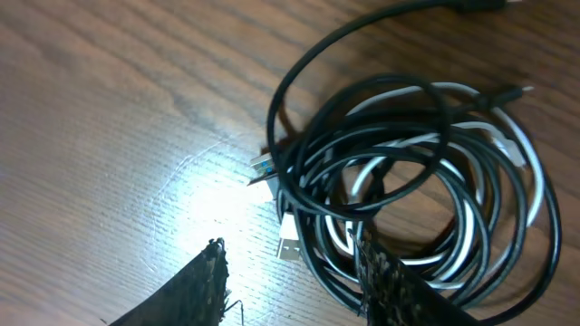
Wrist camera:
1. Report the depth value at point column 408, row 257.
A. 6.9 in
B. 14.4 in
A
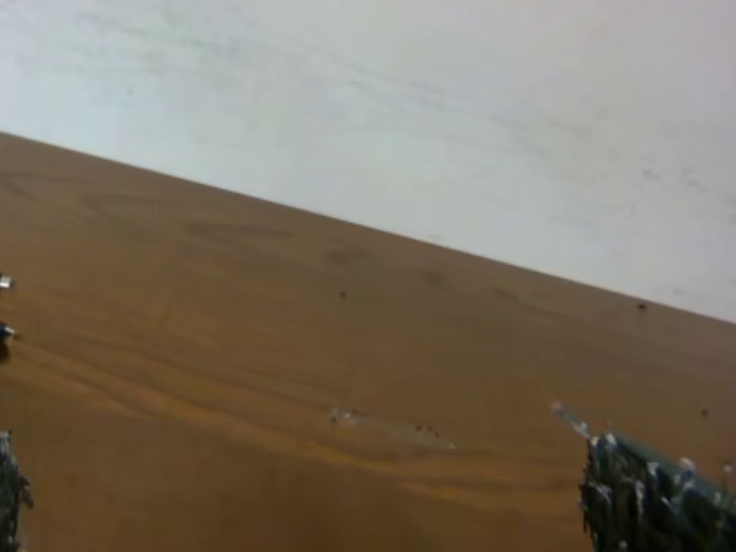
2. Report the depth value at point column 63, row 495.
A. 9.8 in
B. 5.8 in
A
